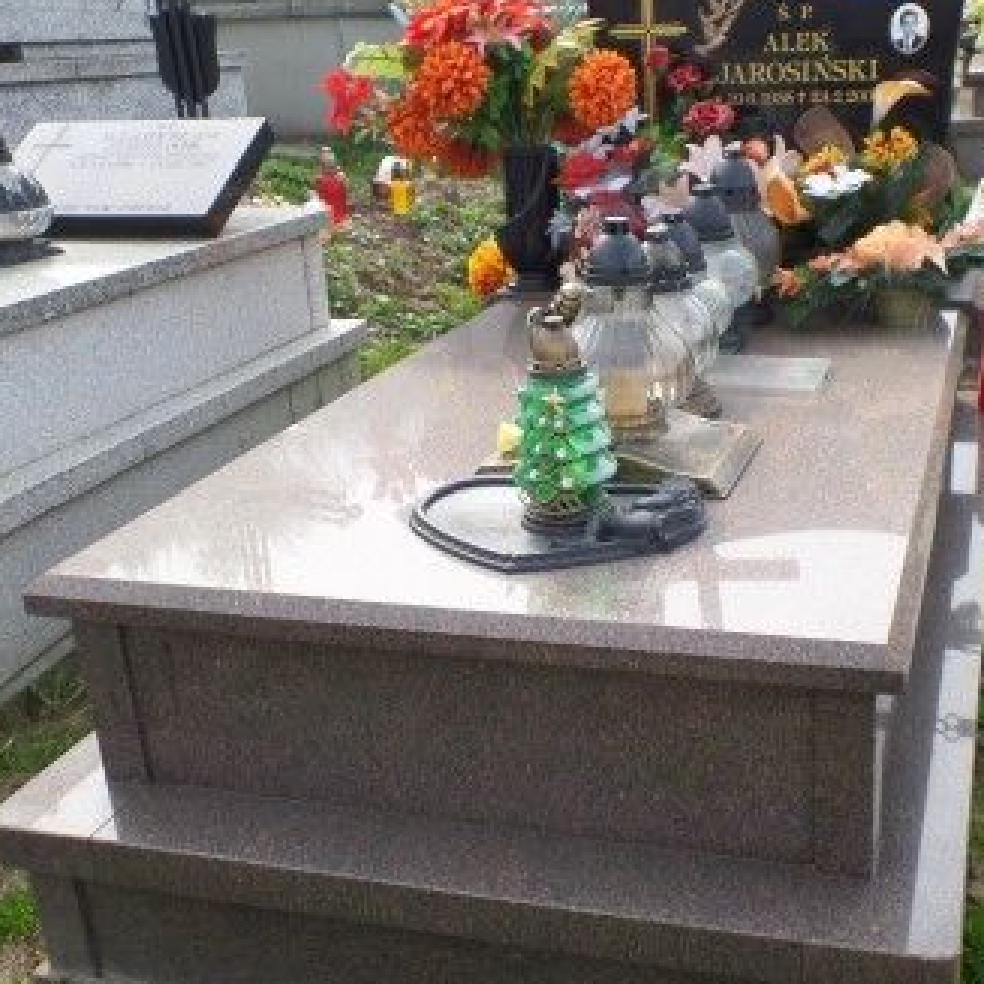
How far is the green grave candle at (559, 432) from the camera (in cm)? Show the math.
Opposite edges: (558, 303), (558, 535)
Real span ≈ 30.8 cm
Apparent span = 535 - 303 = 232 px
Focal length ≈ 1280 px
Depth = focal length · real span / apparent span = 1280 · 30.8 / 232 = 169.9 cm
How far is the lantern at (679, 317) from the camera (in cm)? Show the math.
Opposite edges: (660, 220), (714, 418)
Real span ≈ 34.5 cm
Apparent span = √((714 - 660)² + (418 - 220)²) = 205 px
Depth = focal length · real span / apparent span = 1280 · 34.5 / 205 = 215.4 cm
